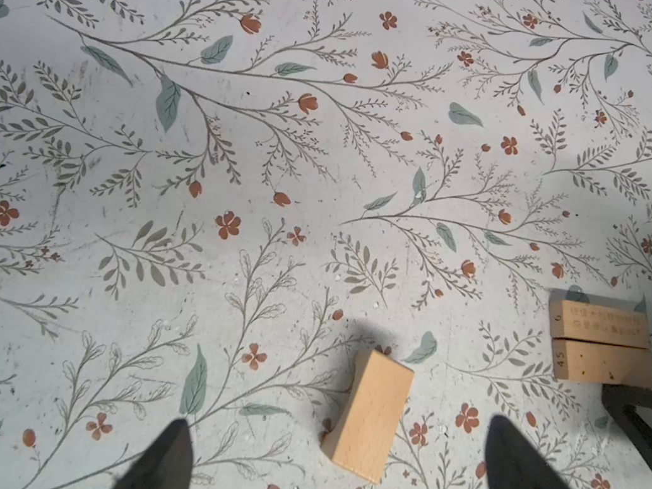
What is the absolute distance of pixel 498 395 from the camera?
300 millimetres

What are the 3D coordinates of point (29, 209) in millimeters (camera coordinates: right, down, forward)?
(-177, -21, 259)

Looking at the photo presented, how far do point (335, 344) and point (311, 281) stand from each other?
0.135 feet

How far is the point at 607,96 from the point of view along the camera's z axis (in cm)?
38.3

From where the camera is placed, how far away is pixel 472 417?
0.293 metres

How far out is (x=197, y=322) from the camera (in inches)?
10.54

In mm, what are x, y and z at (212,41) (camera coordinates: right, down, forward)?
(-84, -142, 307)

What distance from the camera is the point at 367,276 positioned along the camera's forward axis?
0.297 metres

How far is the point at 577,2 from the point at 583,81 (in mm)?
89

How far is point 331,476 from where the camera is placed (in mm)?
267

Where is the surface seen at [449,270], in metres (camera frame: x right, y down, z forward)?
(0.090, 0.016, 0.311)

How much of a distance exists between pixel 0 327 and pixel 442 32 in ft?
1.219

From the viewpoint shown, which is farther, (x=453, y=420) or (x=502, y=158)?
(x=502, y=158)

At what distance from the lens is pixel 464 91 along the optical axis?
0.348m

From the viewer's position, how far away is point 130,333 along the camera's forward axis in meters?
0.258

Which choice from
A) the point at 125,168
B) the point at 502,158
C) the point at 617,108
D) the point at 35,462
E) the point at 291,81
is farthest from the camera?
the point at 617,108

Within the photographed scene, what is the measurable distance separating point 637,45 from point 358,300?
39.0 cm

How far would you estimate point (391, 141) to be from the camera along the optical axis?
1.057 ft

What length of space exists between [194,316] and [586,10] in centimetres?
45.2

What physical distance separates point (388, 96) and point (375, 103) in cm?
1.4

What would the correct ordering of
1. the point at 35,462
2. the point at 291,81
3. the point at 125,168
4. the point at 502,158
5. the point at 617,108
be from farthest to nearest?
the point at 617,108 → the point at 502,158 → the point at 291,81 → the point at 125,168 → the point at 35,462

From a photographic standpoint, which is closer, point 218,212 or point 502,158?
point 218,212

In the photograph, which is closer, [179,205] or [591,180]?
[179,205]
